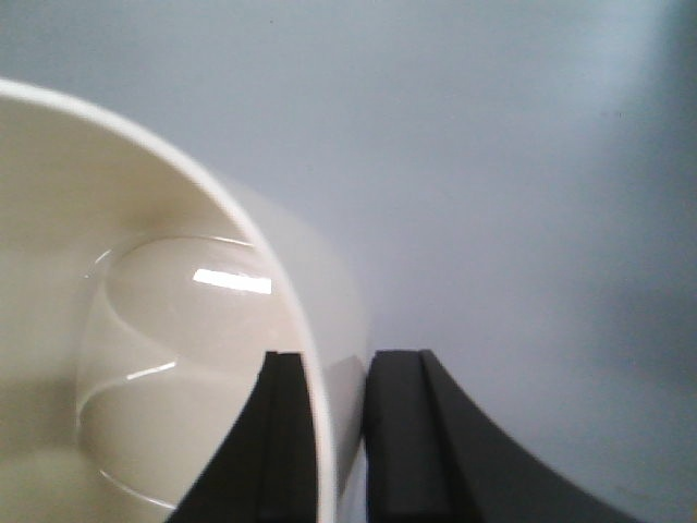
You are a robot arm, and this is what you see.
Could you estimate how far the point at (156, 177) is from the camera?
A. 8.1 inches B. 11.7 inches C. 5.6 inches D. 3.9 inches
Answer: C. 5.6 inches
Could you estimate how far the point at (164, 319) is from the camera?
A. 2.3 inches B. 7.0 inches C. 1.3 inches D. 4.0 inches
Answer: B. 7.0 inches
Could you estimate how far the point at (162, 508) is from the camera?
A. 23.7 inches B. 12.4 inches C. 6.5 inches D. 45.4 inches
Answer: C. 6.5 inches
Could you estimate how far the point at (209, 279) is from the camera?
A. 7.0 inches B. 13.0 inches
Answer: A. 7.0 inches
Could you estimate how far the point at (98, 473) is from the camera?
A. 11.9 inches B. 6.6 inches
Answer: B. 6.6 inches
Could you estimate how far the point at (392, 485) is from the camera?
A. 0.7 inches B. 1.4 inches C. 3.1 inches D. 0.3 inches
Answer: C. 3.1 inches
I need the actual distance from the point at (405, 445) to the point at (209, 279), not the on-screen one.
A. 2.8 inches B. 4.2 inches
Answer: B. 4.2 inches
